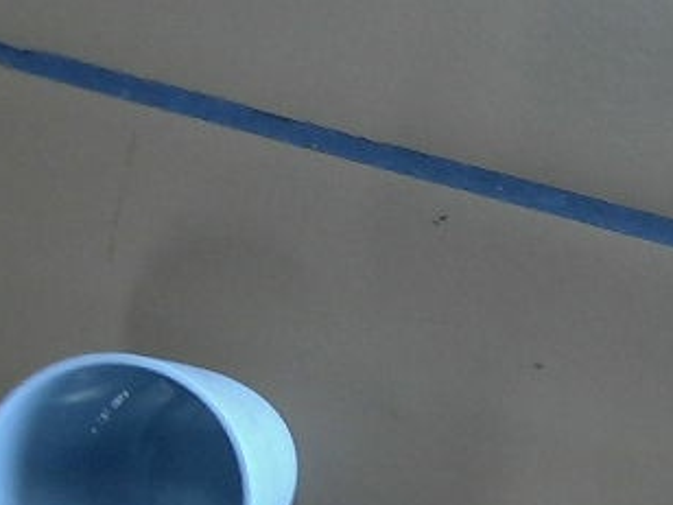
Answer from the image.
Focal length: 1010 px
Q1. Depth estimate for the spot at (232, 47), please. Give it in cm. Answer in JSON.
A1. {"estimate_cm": 39.8}

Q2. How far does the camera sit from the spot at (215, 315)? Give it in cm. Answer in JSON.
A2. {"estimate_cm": 38.7}

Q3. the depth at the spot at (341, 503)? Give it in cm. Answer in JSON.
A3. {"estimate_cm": 37.1}

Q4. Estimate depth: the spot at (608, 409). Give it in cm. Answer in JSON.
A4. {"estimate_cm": 35.7}

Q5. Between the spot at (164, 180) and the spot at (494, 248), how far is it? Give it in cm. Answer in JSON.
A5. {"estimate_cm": 12.8}

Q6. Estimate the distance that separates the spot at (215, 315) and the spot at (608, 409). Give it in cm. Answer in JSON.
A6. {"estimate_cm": 15.0}

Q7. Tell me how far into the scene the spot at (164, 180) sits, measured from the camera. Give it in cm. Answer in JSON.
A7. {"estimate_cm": 39.7}

